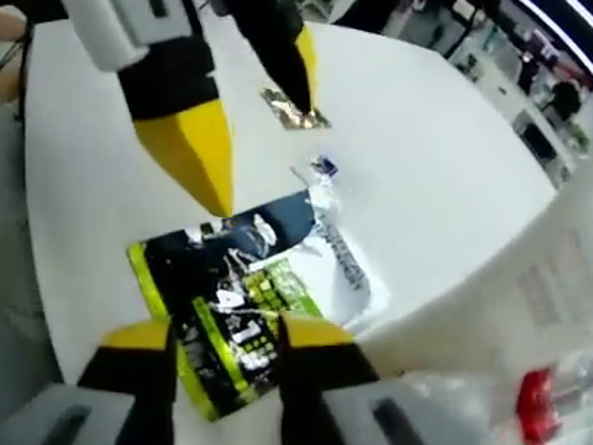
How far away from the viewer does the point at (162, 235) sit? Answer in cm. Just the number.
17.9
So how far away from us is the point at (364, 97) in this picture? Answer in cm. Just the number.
40.0
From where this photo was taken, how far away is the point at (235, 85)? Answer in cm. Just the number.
29.6
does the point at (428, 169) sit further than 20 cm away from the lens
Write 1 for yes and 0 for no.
1
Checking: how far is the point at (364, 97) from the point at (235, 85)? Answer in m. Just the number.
0.194
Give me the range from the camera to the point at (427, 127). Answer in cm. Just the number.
43.7
